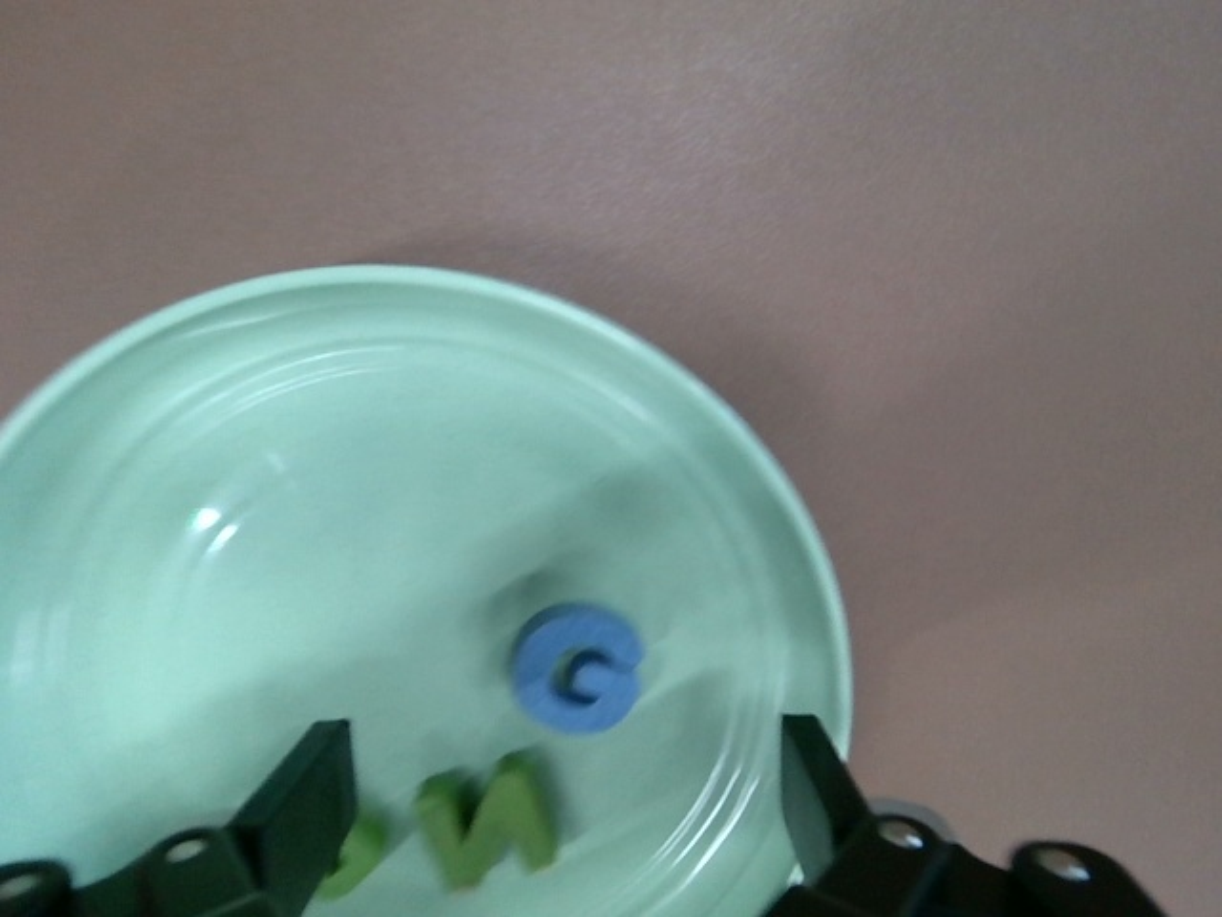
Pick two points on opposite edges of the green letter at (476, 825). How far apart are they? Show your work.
True span ≈ 3.1 cm
Opposite edges: (427, 839), (545, 806)
Span in the image = sqrt((545 - 427)^2 + (839 - 806)^2) = 123 px
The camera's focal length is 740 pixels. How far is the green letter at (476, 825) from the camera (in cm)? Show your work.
Distance from the camera = focal length * true span / span in the image = 740 * 3.1 / 123 = 18.7 cm
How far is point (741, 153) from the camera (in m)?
0.16
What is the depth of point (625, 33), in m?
0.15
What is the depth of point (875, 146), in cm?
16.3
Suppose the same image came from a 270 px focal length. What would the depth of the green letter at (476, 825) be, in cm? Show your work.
Distance from the camera = focal length * true span / span in the image = 270 * 3.1 / 123 = 6.8 cm
